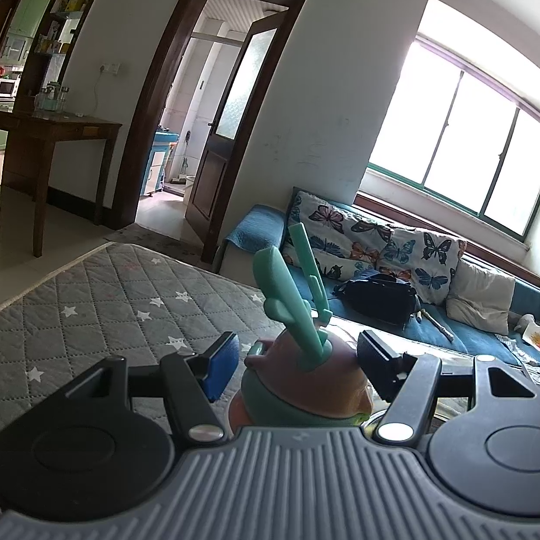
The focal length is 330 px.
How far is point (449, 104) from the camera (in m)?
2.459
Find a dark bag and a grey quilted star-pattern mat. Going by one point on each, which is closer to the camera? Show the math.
Dark bag: at (377, 293), depth ≈ 154.6 cm
Grey quilted star-pattern mat: at (91, 302), depth ≈ 37.7 cm
Depths: 37.7 < 154.6
Closer: grey quilted star-pattern mat
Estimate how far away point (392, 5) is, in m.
1.605
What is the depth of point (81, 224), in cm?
194.7
